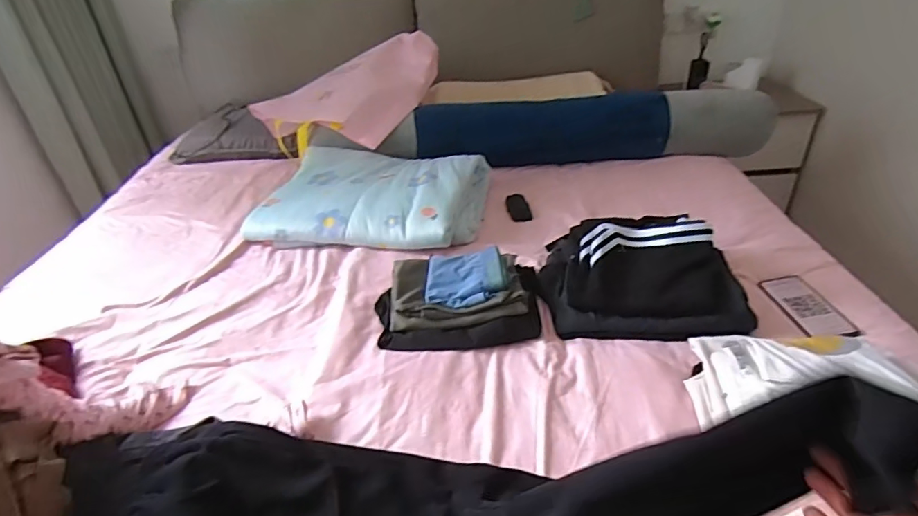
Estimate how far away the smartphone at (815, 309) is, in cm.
88.3
